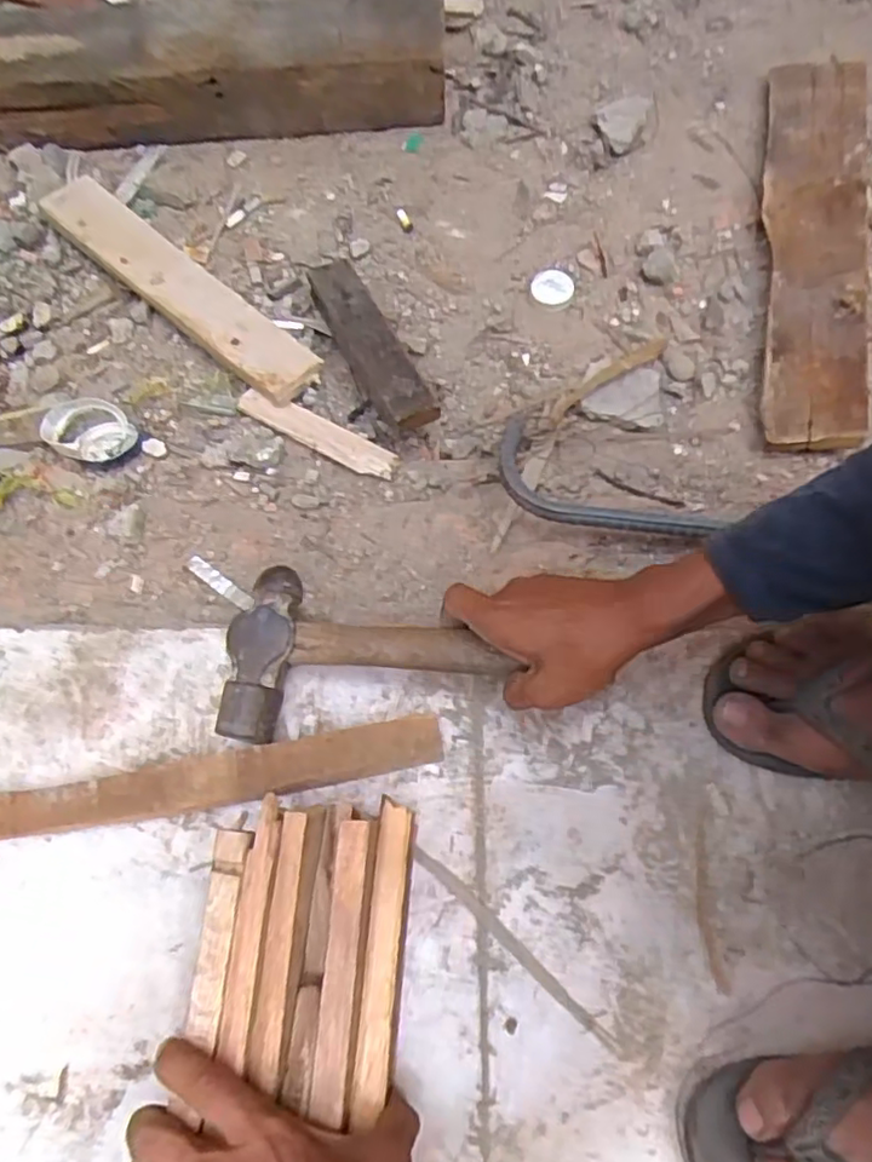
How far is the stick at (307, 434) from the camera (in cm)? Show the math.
Opposite edges: (241, 395), (393, 472)
Actual size ≈ 14.8 cm
Apparent size = √((393 − 241)² + (472 − 395)²) = 170 px
Focal length ≈ 730 px
Distance from the camera = focal length × actual size ÷ apparent size = 730 × 14.8 ÷ 170 = 63.6 cm
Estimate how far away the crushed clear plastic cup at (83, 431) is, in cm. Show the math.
Opposite edges: (38, 432), (138, 432)
Actual size ≈ 8.6 cm
Apparent size = 138 − 38 = 100 px
Distance from the camera = focal length × actual size ÷ apparent size = 730 × 8.6 ÷ 100 = 62.8 cm
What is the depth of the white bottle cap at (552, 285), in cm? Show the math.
Opposite edges: (529, 288), (575, 288)
Actual size ≈ 4.3 cm
Apparent size = 575 − 529 = 46 px
Distance from the camera = focal length × actual size ÷ apparent size = 730 × 4.3 ÷ 46 = 68.2 cm
